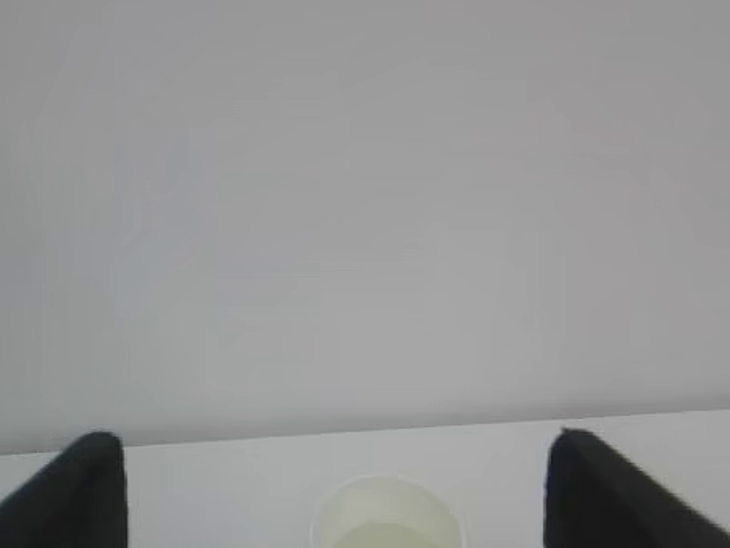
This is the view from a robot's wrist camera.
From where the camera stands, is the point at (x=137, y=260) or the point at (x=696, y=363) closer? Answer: the point at (x=137, y=260)
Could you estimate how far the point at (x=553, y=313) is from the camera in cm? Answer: about 64.5 centimetres
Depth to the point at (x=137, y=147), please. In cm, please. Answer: about 53.5 centimetres
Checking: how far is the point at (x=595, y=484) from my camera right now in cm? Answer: about 10.1 centimetres
